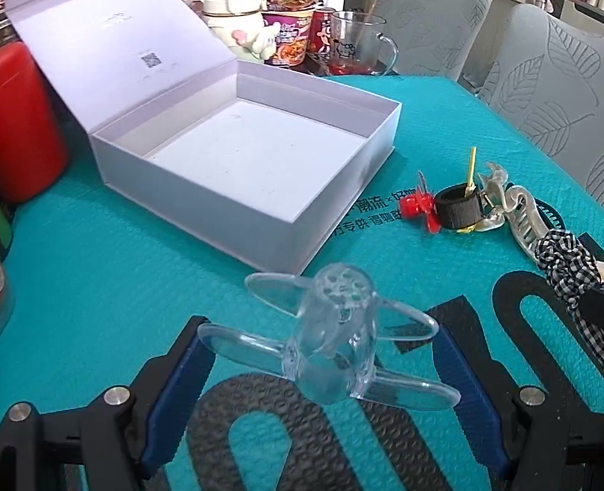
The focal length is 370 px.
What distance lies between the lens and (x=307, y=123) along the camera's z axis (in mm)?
409

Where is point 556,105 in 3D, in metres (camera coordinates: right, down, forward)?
(0.426, -0.230, 0.468)

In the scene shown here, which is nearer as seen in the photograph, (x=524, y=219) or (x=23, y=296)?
(x=23, y=296)

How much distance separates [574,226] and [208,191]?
0.363 m

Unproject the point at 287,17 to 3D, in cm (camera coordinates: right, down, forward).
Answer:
(-2.8, -36.1, 49.7)

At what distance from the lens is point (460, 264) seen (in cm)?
27.5

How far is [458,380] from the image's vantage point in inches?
3.54

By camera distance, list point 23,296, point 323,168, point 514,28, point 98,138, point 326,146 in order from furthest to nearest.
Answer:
1. point 514,28
2. point 326,146
3. point 323,168
4. point 98,138
5. point 23,296

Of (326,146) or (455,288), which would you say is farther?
(326,146)

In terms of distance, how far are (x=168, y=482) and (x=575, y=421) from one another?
18.9cm

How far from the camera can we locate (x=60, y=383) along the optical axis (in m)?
0.188

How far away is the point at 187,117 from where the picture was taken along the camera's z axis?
0.383 m

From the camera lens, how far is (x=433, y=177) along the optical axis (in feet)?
1.163

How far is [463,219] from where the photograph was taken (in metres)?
0.282

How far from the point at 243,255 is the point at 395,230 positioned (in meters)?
0.127

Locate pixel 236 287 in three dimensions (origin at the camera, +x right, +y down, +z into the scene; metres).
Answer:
(-0.046, 0.030, 0.252)

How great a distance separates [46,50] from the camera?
267 mm

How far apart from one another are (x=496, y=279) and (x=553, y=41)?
510 mm

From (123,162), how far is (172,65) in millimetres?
150

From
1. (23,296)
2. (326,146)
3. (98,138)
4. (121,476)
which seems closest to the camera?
(121,476)

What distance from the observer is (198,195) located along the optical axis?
246mm

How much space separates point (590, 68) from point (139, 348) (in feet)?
2.365

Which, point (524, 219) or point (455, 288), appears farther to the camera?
point (524, 219)
